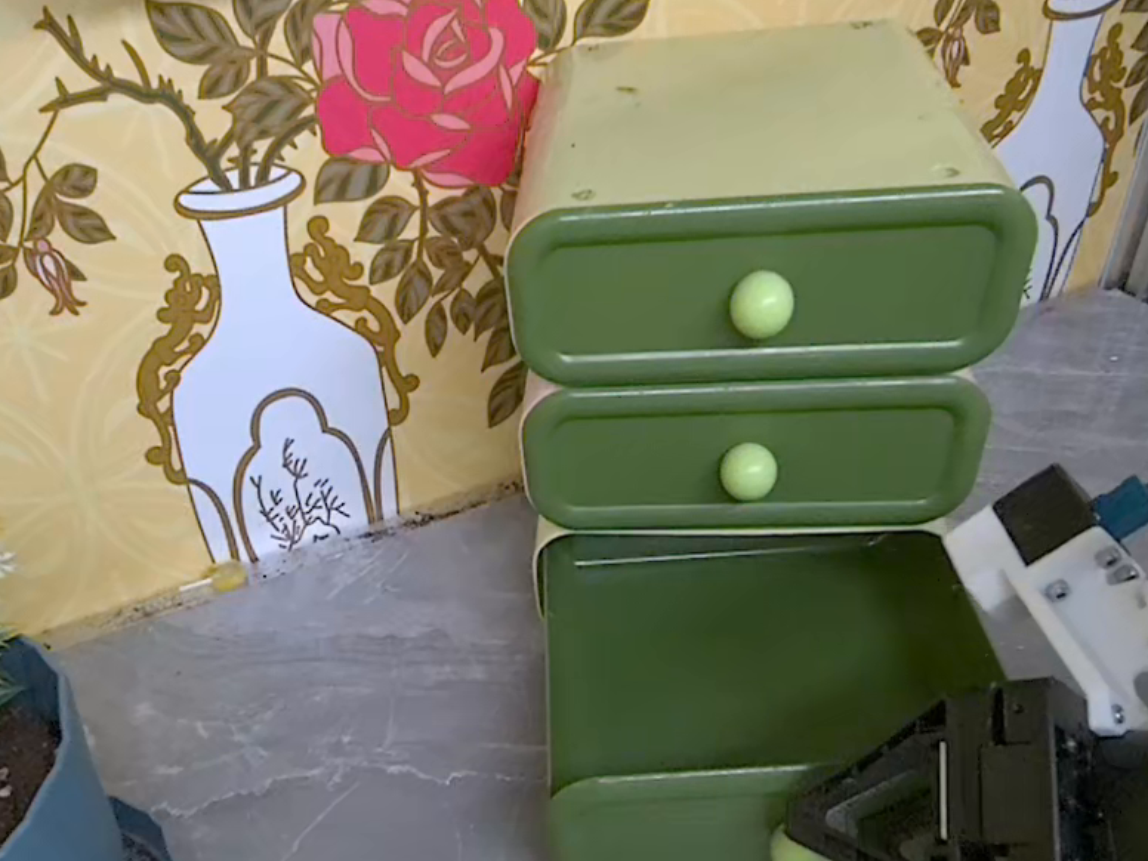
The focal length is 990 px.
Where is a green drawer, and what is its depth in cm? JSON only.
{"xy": [879, 441], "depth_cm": 41.6}
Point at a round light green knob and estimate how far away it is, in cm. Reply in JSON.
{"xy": [761, 305], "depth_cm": 37.7}
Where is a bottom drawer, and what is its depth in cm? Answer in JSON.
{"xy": [740, 657], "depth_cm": 41.2}
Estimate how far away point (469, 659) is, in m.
0.53
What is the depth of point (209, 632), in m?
0.56
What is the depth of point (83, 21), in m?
0.45
